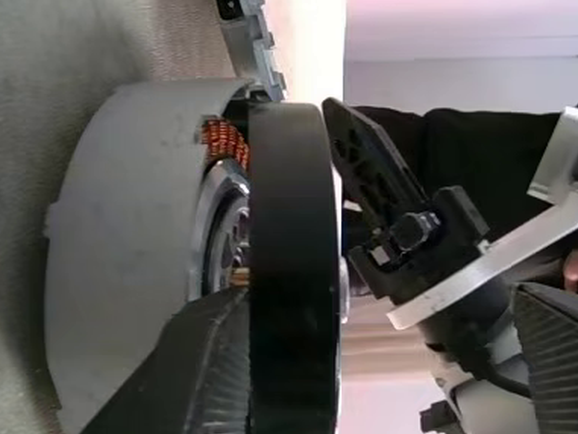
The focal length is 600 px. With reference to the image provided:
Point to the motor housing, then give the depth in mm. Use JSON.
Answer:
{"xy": [129, 267], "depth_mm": 109}

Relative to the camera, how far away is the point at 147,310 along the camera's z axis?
0.108m

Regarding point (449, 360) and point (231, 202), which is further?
point (449, 360)

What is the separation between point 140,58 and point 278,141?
0.169 ft

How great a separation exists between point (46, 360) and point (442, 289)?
0.554ft

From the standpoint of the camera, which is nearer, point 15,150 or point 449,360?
point 15,150

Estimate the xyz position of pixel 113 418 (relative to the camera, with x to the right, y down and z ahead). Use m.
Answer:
(-0.020, 0.023, 0.067)

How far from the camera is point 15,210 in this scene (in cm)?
10.5

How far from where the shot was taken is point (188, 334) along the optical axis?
0.082m

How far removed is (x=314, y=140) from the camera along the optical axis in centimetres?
12.5

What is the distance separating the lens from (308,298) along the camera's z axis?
10.6cm

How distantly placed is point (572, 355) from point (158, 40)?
130 mm

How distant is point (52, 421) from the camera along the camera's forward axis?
11.7 cm

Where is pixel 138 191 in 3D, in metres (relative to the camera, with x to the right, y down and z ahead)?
(-0.028, -0.004, 0.113)

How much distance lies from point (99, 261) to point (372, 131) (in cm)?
17.0

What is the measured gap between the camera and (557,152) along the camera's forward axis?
9.49 inches

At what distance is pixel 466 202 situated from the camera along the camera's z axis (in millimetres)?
236

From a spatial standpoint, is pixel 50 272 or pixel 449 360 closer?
pixel 50 272
